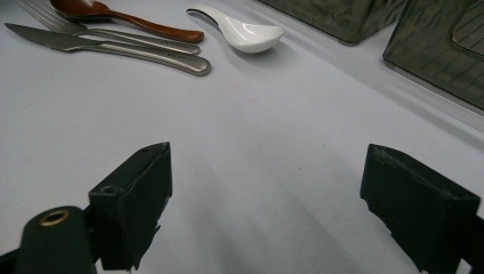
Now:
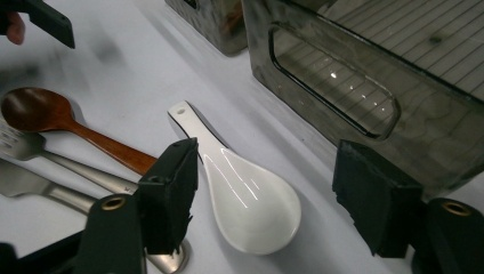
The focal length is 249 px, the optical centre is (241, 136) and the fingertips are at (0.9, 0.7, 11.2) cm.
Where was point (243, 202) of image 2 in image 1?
[245, 35]
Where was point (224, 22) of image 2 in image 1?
out of view
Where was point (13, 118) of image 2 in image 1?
[62, 6]
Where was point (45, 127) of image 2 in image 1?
[89, 13]
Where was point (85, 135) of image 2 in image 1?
[124, 16]
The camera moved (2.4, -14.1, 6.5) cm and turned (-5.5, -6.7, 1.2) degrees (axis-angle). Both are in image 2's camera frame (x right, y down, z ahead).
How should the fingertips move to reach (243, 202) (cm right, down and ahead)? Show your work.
Same point in image 1: (245, 35)
Lens distortion: small
With the camera's turn undone = (245, 35) rotated by (5.5, 6.7, -1.2) degrees = (273, 5)
Shift in y = 5 - 202 = -197 px
Pixels from centre = 5 - 136 = -131 px
Depth = (focal length · move down - pixels from centre · move ahead) / shift = (249 · (-14.1) - (-131) · 6.5) / (-197) = (-3510.9 - (-851.5)) / (-197) = -2659.4 / (-197) = 13.5 cm
Right of the camera = (x - centre x) · depth / focal length = (243 - 241) · 13.5 / 249 = 0.1 cm
Down from the camera = (y - centre y) · depth / focal length = (202 - 136) · 13.5 / 249 = 3.6 cm
From the fingertips = (right, down, depth) - fingertips = (0.1, 3.6, 13.5) - (0.9, 0.7, 11.2) = (-0.8, 2.9, 2.3) cm
Between the fingers? no
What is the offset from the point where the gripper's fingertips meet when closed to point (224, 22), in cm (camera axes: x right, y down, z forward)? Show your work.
Same point in image 1: out of view, so can't triangulate
Estimated depth ≈ 19.5 cm
Right of the camera = (x - centre x) · depth / focal length = (224 - 241) · 19.5 / 249 = -1.3 cm
Down from the camera = (y - centre y) · depth / focal length = (22 - 136) · 19.5 / 249 = -8.9 cm
From the fingertips = (right, down, depth) - fingertips = (-1.3, -8.9, 19.5) - (0.9, 0.7, 11.2) = (-2.2, -9.6, 8.3) cm
Between the fingers? no
